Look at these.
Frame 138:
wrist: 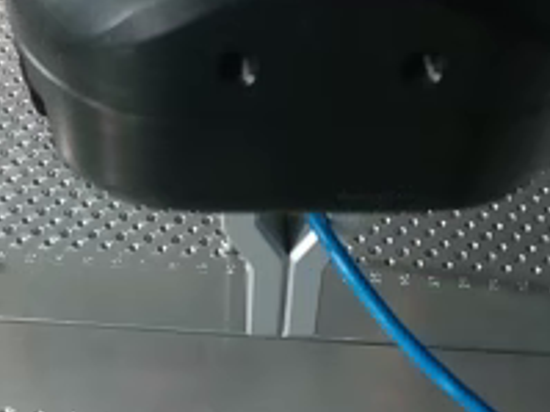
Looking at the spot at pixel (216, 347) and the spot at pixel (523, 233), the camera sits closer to the spot at pixel (216, 347).
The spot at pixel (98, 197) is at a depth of 62 cm.
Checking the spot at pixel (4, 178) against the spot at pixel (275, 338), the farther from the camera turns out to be the spot at pixel (4, 178).
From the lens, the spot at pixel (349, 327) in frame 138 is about 55 cm away.
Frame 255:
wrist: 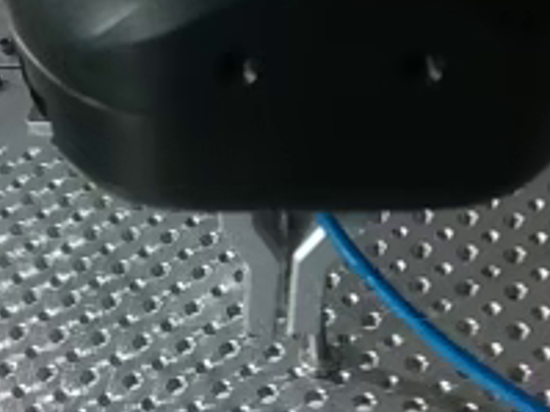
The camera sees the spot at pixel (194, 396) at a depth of 35 cm.
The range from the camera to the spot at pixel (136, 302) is 39 cm.
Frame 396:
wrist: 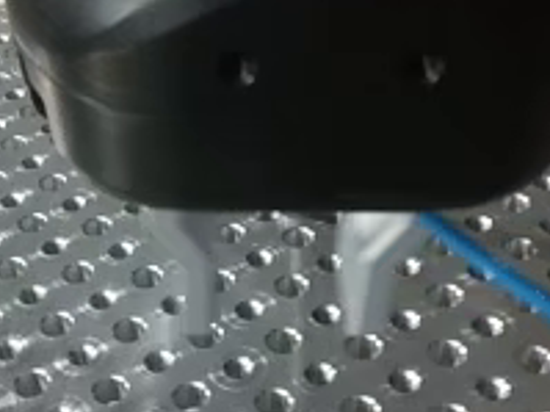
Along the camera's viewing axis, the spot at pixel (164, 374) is 20 cm out.
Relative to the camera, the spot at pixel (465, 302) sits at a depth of 22 cm.
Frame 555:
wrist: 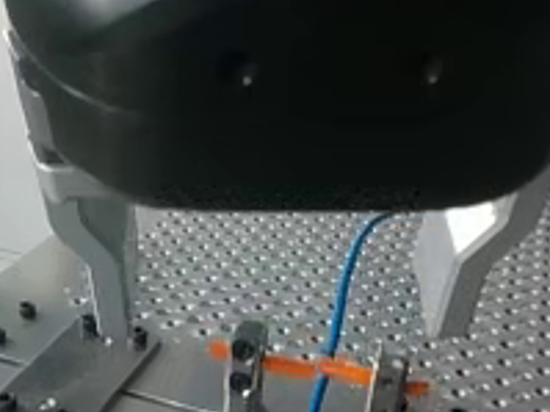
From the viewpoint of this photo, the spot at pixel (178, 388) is 41 cm away.
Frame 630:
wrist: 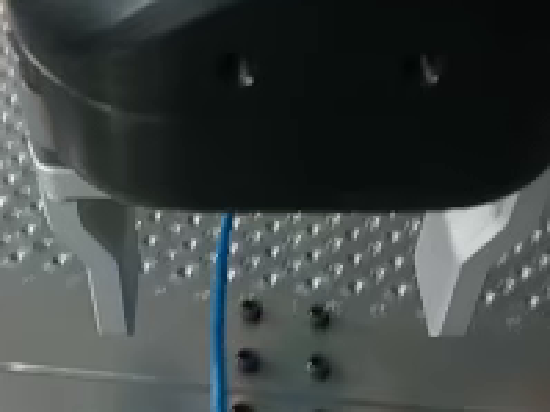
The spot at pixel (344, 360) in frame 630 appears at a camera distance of 35 cm.
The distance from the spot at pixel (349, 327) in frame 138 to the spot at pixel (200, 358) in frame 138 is 10 cm.
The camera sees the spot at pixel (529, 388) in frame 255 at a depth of 34 cm.
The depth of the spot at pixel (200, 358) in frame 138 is 52 cm.
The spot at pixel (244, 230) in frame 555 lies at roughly 59 cm from the camera.
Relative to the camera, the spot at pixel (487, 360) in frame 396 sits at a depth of 20 cm.
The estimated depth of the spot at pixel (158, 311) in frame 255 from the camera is 38 cm.
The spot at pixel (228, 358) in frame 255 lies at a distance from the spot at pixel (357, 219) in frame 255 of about 9 cm.
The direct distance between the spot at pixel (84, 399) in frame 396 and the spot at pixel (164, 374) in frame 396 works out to 2 cm.
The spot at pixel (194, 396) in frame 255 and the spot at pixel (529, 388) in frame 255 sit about 14 cm from each other.
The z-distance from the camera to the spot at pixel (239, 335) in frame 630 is 36 cm.
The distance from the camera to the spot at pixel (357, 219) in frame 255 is 40 cm.
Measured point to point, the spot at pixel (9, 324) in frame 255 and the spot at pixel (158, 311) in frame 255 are 7 cm apart.
